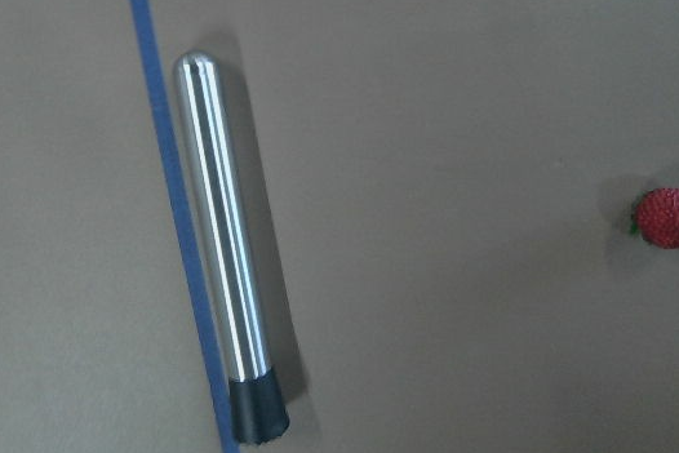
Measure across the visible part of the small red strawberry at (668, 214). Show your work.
True size ≈ 3.0 cm
Endpoints: (668, 189), (668, 248)
Size in pixels = 248 − 189 = 59 px
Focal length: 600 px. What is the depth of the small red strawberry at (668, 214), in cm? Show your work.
Distance from the camera = focal length × true size ÷ size in pixels = 600 × 3.0 ÷ 59 = 30.5 cm
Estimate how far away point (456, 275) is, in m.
0.331
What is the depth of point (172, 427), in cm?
35.0
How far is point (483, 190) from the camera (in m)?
0.325
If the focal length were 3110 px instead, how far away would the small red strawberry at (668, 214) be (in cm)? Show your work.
Distance from the camera = focal length × true size ÷ size in pixels = 3110 × 3.0 ÷ 59 = 158.1 cm
